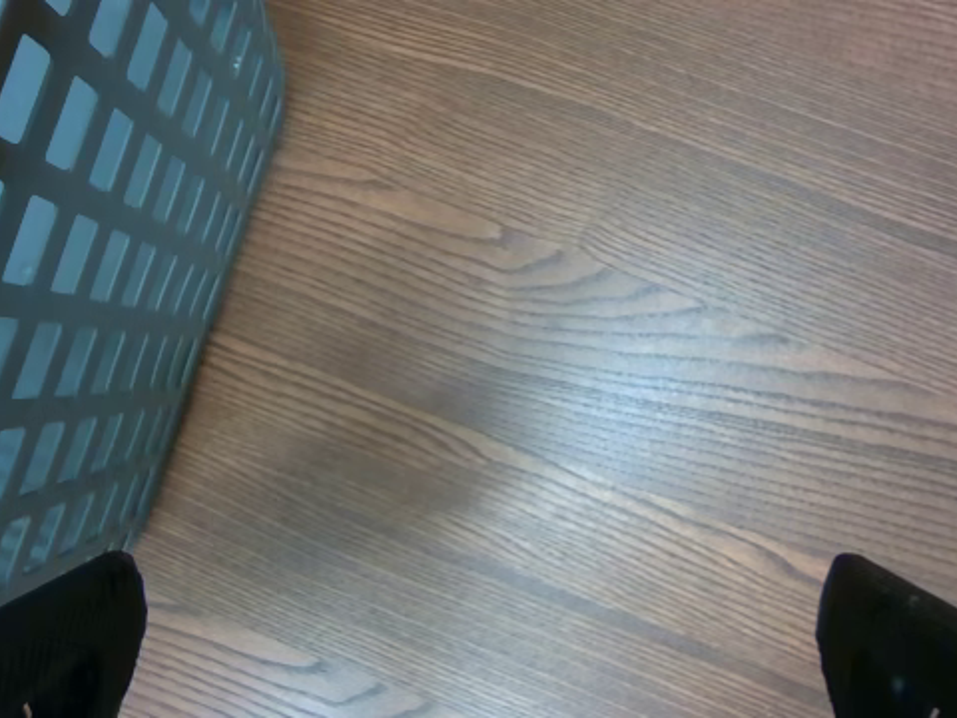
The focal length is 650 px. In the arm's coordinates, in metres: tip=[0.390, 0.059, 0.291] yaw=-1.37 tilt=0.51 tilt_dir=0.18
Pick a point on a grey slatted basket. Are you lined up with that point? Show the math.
Grey slatted basket: pixel (44, 186)
Spot straight below the gripper: (461, 443)
Offset right in the picture: about -0.121 m
Offset up in the picture: about 0.087 m
Picture right, in the arm's axes = (cos(yaw), sin(yaw)) = (cos(-1.37), sin(-1.37)) = (0.199, -0.980)
Picture up, in the arm's axes = (-sin(yaw), cos(yaw)) = (0.980, 0.199)
Move = offset right * picture right + offset up * picture up = -0.121 * (0.199, -0.980) + 0.087 * (0.980, 0.199) = (0.061, 0.136) m
Goal = tip + move = (0.390, 0.059) + (0.061, 0.136) = (0.451, 0.195) m
Distance to move = sqrt(0.061^2 + 0.136^2) = 0.149 m
Lined up (within 0.02 m)? 0.149 >= 0.02, so no
